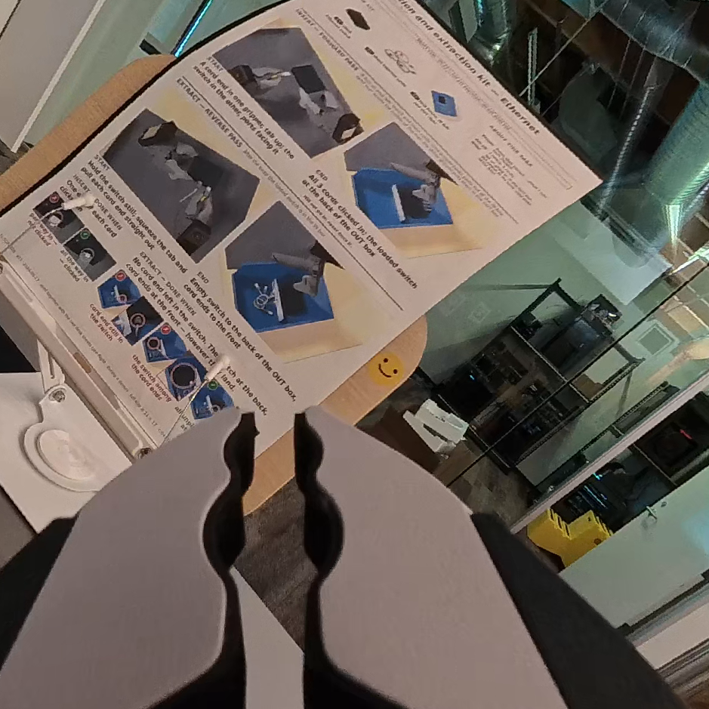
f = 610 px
The surface at (106, 140) nearer to the lens than the surface at (478, 700)? Answer: no
i need the depth for the surface at (420, 53)
Tell me briefly. Answer: Approximately 57.7 cm.
What's the 3D distance the surface at (209, 619) to the surface at (478, 700)? Answer in a sentence. Answer: The distance is about 3.4 cm.
From the camera, how far is the surface at (209, 619)? Answer in a sentence. Answer: I'd say 7.2 cm.
What's the range from the camera to the surface at (94, 224)? Tell me briefly. Answer: Around 47.8 cm.
Report the point-to-point distance between the surface at (420, 53) and the surface at (320, 238). Answer in a sentence. Answer: That's roughly 21.1 cm.
From where this photo was taken, how far away is the surface at (266, 323)? Answer in a sentence. Answer: Its depth is about 45.6 cm.
What's the as-the-crow-flies distance from the surface at (94, 224) to the surface at (106, 140)? Tell me briefly. Answer: Estimated: 6.9 cm.
